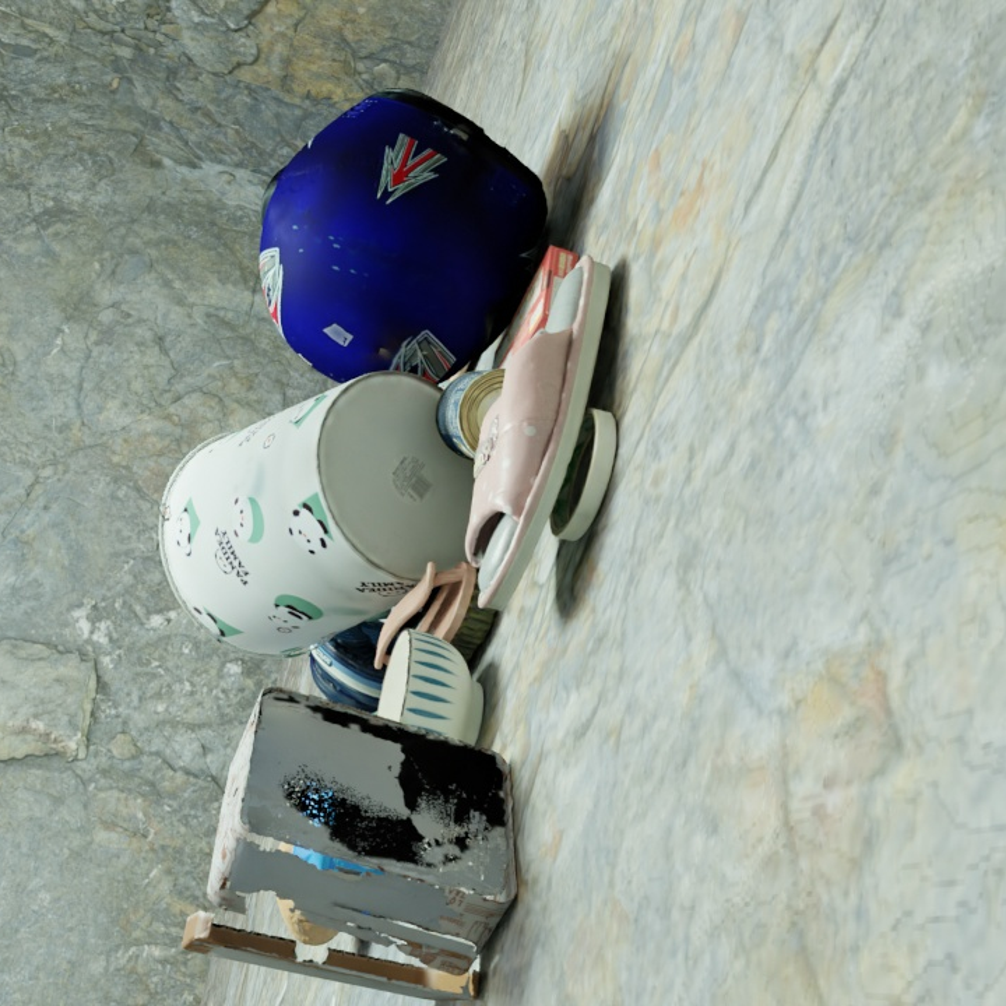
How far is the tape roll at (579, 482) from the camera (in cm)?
82.3
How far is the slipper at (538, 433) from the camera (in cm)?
85.8
